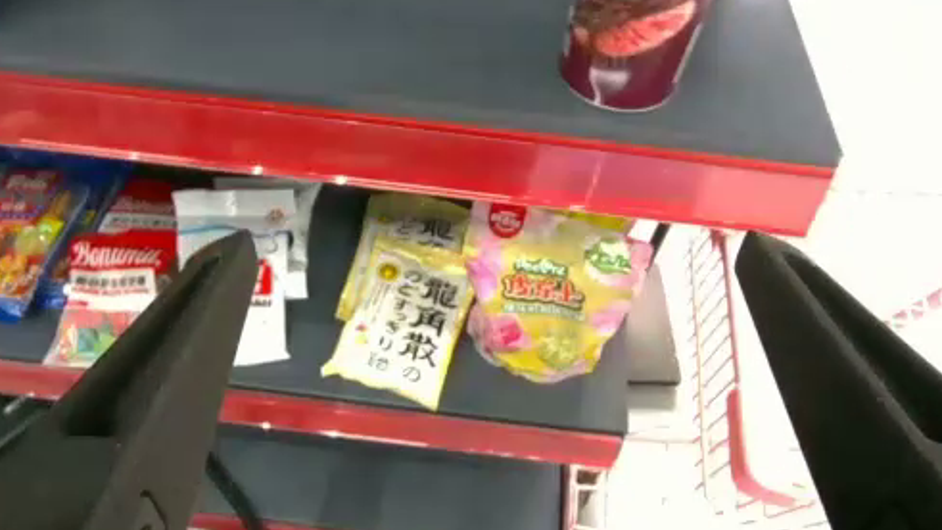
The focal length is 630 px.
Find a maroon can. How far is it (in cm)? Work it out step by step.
Pixel: (639, 14)
Opposite edges: (576, 0), (701, 24)
Span in pixels = √((701 - 576)² + (24 - 0)²) = 127 px
Real span ≈ 5.9 cm
Distance = focal length · real span / span in pixels = 630 · 5.9 / 127 = 29.3 cm
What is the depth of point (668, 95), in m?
0.33
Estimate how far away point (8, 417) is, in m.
1.01
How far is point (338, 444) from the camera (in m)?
1.04
